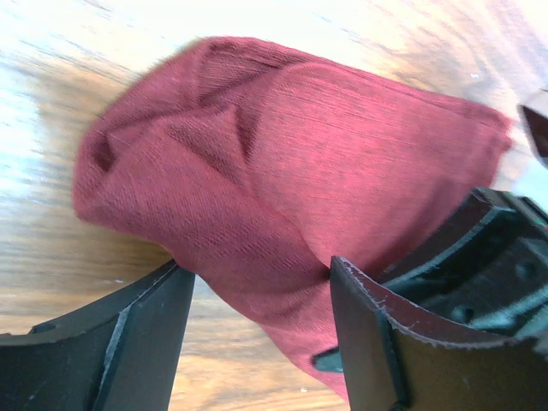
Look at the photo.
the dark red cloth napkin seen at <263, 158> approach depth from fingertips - 2.8 centimeters.
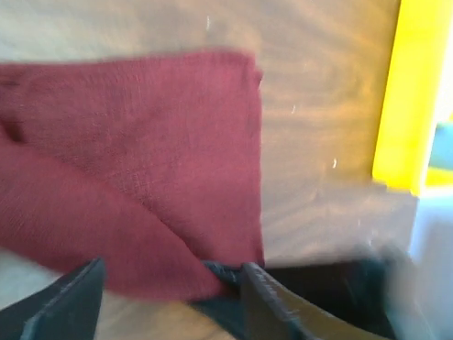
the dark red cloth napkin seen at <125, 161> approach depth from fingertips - 7.4 centimeters.
